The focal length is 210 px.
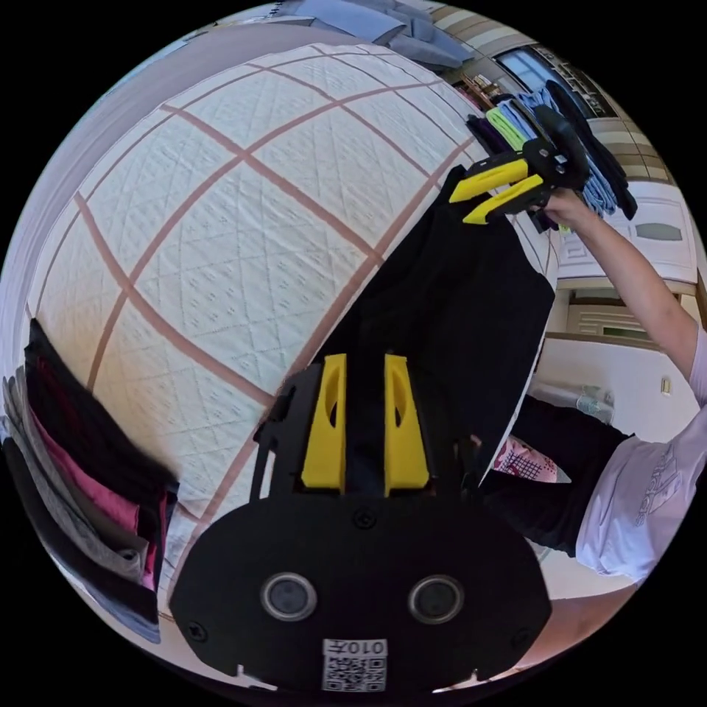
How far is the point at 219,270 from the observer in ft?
0.46

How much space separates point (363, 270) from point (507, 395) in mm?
327

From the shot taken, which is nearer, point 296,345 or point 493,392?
point 296,345

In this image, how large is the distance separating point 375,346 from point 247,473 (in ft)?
0.59

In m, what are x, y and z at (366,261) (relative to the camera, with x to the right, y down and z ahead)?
(0.011, -0.095, 0.187)

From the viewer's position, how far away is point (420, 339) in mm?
225

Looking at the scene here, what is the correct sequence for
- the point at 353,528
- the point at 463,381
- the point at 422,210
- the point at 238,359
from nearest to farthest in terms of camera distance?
the point at 353,528 < the point at 238,359 < the point at 422,210 < the point at 463,381

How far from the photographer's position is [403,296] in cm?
20.3

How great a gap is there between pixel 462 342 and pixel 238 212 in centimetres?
28.5

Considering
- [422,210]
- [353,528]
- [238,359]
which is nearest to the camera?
[353,528]

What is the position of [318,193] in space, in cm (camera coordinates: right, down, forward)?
(-3.6, -16.2, 15.9)

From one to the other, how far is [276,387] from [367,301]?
114 mm

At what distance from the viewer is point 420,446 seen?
0.236ft

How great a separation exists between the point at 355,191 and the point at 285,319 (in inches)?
6.04

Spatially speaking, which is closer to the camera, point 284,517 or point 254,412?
point 284,517

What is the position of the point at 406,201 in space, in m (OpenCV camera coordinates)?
(0.060, -0.186, 0.195)

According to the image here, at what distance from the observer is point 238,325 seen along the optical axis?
0.15m

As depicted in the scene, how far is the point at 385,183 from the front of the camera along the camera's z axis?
0.18m

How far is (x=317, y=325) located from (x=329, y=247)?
7.4 centimetres

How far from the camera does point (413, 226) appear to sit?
0.20 m

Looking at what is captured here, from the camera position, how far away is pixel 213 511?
0.496 feet

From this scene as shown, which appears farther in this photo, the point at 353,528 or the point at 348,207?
the point at 348,207

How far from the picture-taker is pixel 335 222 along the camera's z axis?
0.556ft
